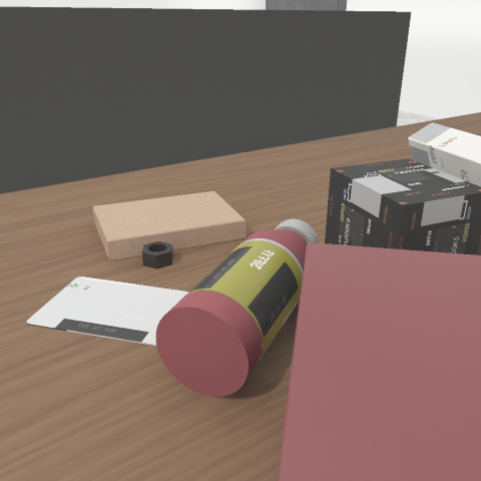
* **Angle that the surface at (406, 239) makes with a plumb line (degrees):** 0°
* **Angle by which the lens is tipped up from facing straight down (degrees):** 65°
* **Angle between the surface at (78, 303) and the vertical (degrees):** 90°
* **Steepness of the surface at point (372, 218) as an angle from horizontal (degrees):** 90°
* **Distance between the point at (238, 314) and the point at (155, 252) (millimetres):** 149mm
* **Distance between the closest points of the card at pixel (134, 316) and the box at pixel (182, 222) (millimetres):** 25mm
